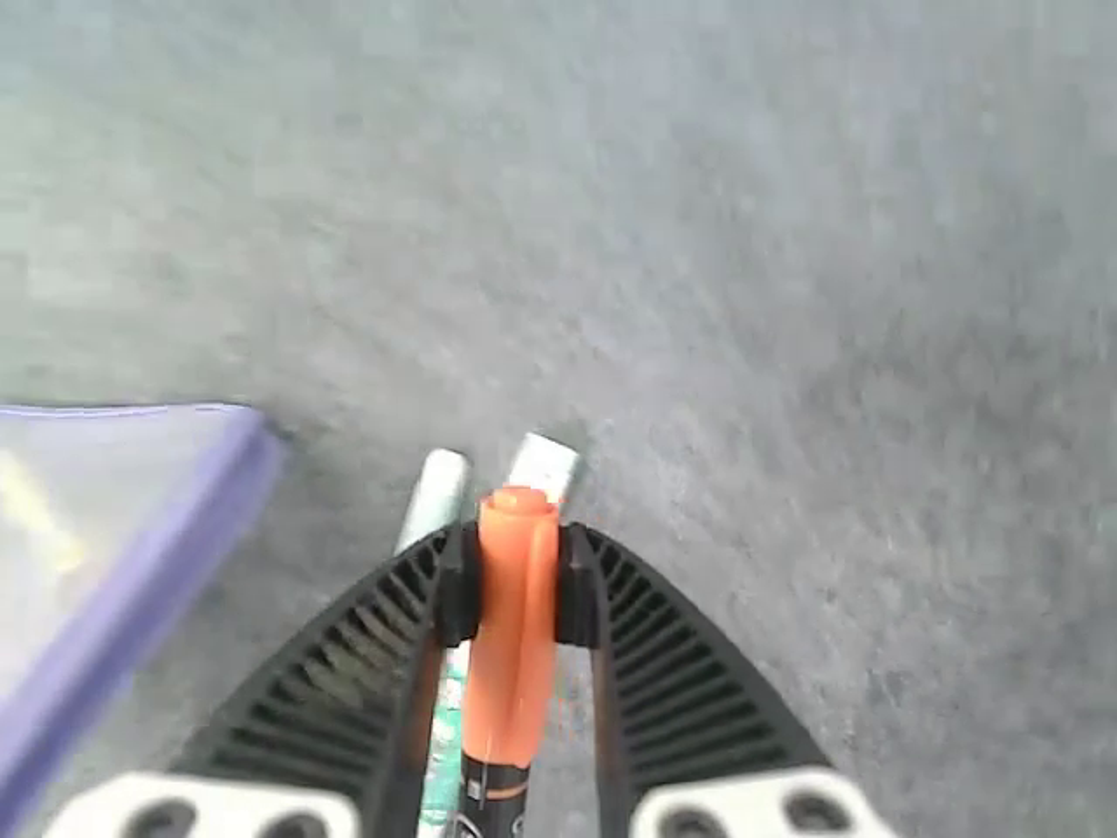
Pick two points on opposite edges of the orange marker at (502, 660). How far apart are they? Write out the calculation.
Actual size ≈ 1.4 cm
Opposite edges: (470, 658), (554, 665)
Apparent size = √((554 − 470)² + (665 − 658)²) = 84 px
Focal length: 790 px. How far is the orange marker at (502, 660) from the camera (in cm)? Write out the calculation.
Depth = focal length × actual size ÷ apparent size = 790 × 1.4 ÷ 84 = 13.2 cm
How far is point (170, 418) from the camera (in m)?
0.32
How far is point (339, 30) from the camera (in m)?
0.33
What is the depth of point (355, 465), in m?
0.30
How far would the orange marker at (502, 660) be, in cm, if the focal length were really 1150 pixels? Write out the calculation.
Depth = focal length × actual size ÷ apparent size = 1150 × 1.4 ÷ 84 = 19.2 cm
